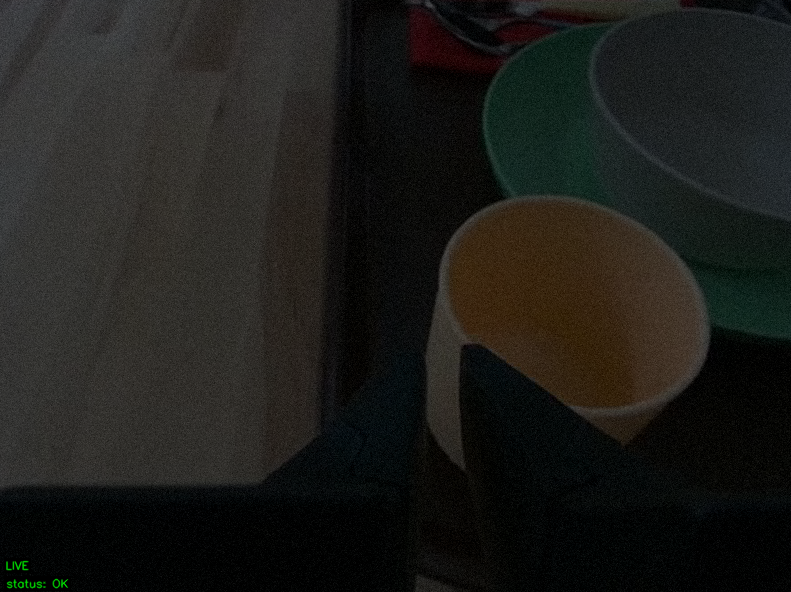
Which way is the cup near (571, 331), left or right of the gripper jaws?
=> Right.
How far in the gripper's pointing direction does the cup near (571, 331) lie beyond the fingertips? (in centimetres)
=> Around 13.4cm.
